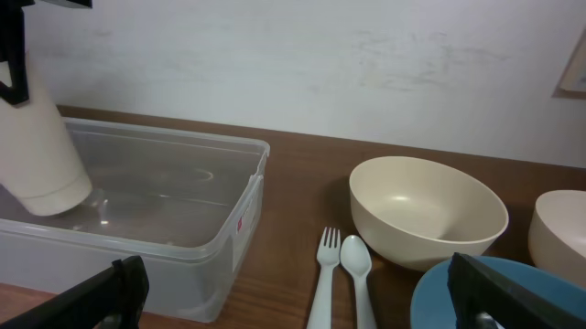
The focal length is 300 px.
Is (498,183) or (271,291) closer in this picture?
(271,291)

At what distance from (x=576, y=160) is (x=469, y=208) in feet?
1.258

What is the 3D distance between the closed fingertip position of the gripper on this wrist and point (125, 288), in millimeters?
48

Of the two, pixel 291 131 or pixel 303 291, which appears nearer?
pixel 303 291

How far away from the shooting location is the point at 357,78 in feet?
1.845

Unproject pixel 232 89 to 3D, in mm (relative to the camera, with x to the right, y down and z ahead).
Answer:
(-122, -156, 620)

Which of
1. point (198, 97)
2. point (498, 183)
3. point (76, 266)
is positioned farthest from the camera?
point (198, 97)

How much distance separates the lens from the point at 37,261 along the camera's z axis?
0.803 ft

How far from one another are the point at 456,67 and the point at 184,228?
516mm

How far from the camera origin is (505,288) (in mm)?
71

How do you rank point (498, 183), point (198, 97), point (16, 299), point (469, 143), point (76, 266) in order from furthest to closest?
point (198, 97), point (469, 143), point (498, 183), point (16, 299), point (76, 266)

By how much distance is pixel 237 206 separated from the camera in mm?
253

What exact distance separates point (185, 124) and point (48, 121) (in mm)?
357

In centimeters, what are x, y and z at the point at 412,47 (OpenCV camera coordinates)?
(21.5, -20.5, 52.0)

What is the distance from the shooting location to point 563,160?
560 millimetres

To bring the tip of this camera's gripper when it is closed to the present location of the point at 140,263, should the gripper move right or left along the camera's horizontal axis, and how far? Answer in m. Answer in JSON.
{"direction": "left", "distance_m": 0.047}

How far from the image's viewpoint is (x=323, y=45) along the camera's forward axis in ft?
1.794

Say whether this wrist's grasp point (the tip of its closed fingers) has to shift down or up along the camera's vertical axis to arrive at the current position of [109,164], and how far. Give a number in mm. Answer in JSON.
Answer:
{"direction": "up", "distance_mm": 33}

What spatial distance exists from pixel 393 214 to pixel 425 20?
1.106ft

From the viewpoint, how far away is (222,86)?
623mm

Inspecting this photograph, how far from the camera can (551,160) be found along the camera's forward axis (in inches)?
22.21

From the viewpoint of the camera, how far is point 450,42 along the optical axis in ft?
1.657

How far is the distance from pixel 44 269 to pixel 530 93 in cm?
71.9

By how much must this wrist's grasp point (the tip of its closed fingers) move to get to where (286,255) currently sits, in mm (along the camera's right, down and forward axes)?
(-5, 68, 236)

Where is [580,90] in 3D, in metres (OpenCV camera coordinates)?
(0.492, -0.123, 0.501)

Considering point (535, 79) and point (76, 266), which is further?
point (535, 79)

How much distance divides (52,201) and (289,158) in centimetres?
34.1
